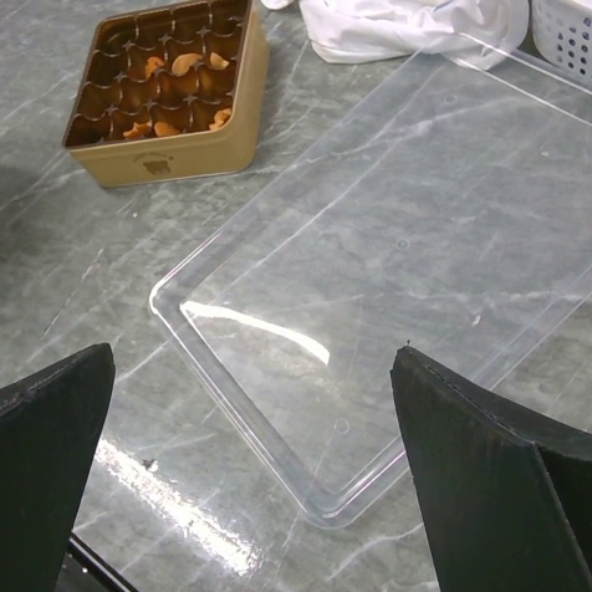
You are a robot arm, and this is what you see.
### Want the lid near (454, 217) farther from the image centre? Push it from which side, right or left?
Left.

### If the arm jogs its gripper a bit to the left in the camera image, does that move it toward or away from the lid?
Away from.

